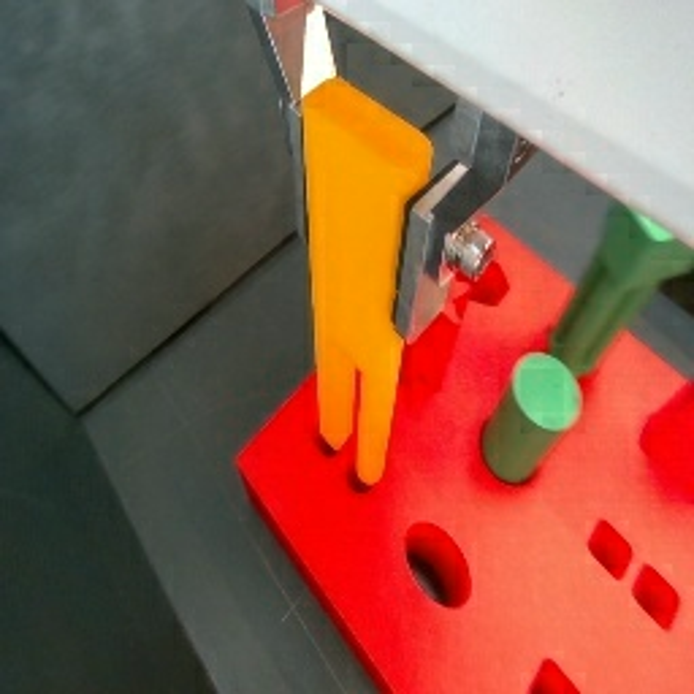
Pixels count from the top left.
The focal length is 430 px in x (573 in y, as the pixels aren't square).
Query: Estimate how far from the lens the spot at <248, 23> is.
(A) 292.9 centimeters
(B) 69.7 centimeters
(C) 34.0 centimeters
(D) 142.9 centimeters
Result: C
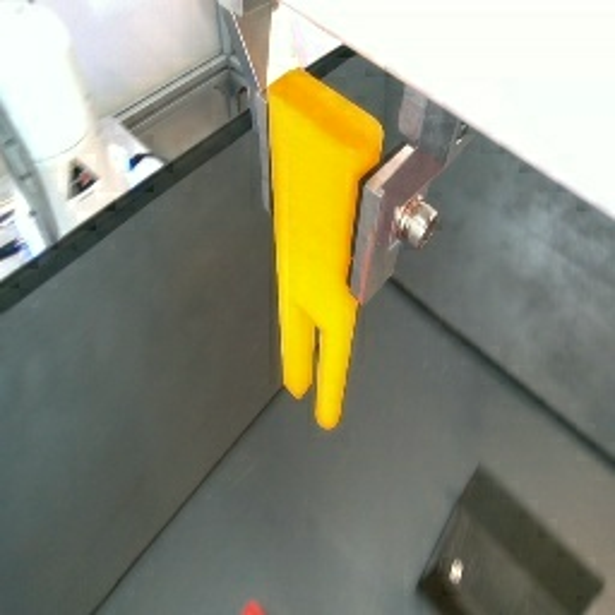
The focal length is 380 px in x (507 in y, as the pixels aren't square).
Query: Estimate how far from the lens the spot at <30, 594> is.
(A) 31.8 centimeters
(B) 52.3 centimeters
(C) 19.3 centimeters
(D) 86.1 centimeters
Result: A
